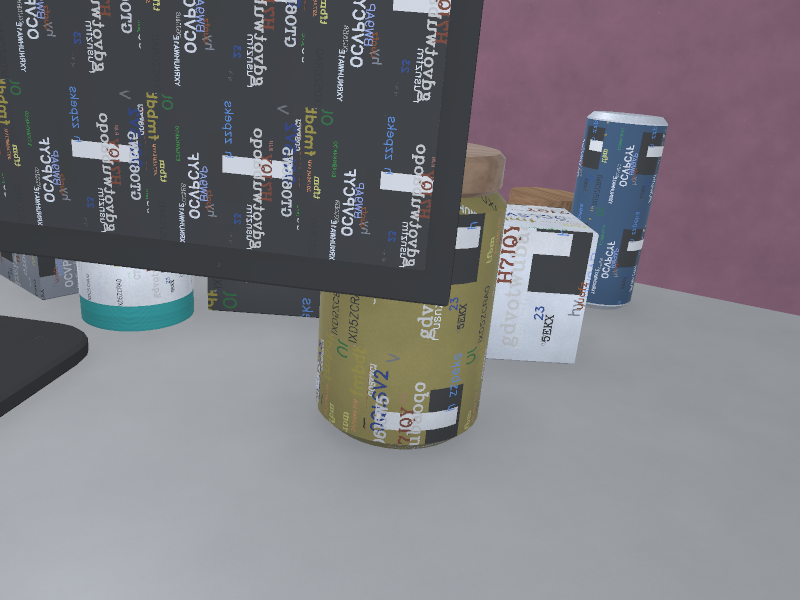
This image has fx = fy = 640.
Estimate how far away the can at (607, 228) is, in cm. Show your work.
Real span: about 13.3 cm
Edges: (594, 308), (628, 113)
Apparent span = sqrt((628 - 594)^2 + (308 - 113)^2) = 198 px
Depth = focal length * real span / apparent span = 640 * 13.3 / 198 = 43.0 cm
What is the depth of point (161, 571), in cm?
19.6
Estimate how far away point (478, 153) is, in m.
0.25
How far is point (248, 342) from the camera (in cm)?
35.9
